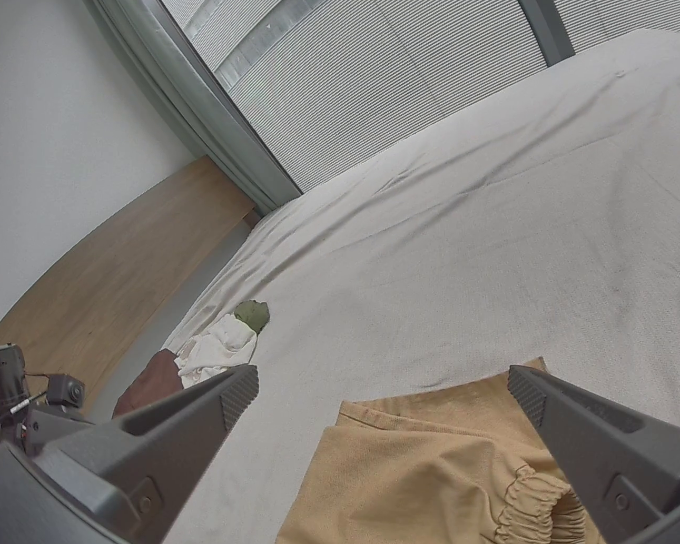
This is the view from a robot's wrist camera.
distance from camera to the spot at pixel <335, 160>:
126.6 cm
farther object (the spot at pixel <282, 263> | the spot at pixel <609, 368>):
The spot at pixel <282, 263>
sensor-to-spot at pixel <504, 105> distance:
58.8 cm
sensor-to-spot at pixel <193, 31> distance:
101.7 cm
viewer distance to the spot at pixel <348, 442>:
21.2 cm
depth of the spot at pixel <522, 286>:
23.0 cm
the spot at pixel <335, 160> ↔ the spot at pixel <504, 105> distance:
83.9 cm
